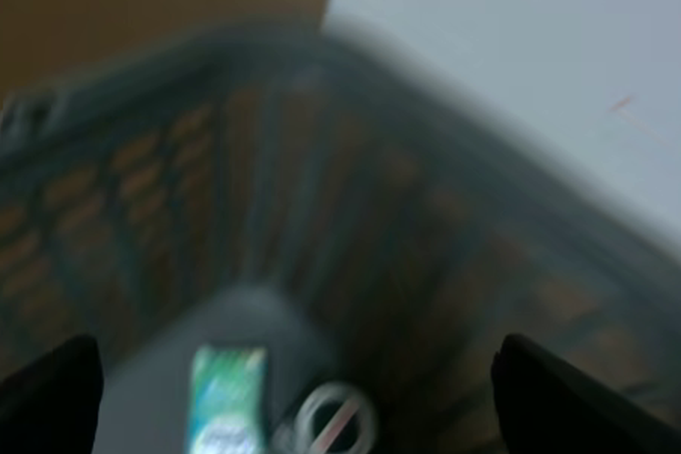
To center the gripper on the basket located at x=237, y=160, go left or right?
left
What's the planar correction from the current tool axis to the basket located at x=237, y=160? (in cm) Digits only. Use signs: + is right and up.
[-3.9, -5.7]
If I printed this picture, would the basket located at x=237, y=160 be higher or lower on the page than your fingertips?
higher
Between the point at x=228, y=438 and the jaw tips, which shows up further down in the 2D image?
the point at x=228, y=438
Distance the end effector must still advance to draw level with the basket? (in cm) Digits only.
23.6
